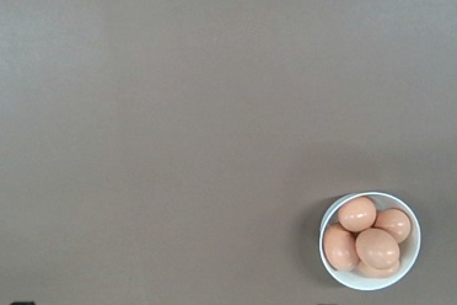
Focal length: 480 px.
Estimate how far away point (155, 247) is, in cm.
59.4
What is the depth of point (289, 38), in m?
0.562
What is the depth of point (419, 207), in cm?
59.2
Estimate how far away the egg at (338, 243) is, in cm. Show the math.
Real span ≈ 5.3 cm
Opposite edges: (334, 224), (344, 269)
Apparent span = sqrt((344 - 334)^2 + (269 - 224)^2) = 46 px
Depth = focal length * real span / apparent span = 480 * 5.3 / 46 = 55.3 cm
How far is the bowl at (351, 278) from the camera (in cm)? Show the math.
Real span ≈ 11.5 cm
Opposite edges: (370, 192), (370, 289)
Apparent span = 289 - 192 = 97 px
Depth = focal length * real span / apparent span = 480 * 11.5 / 97 = 56.9 cm
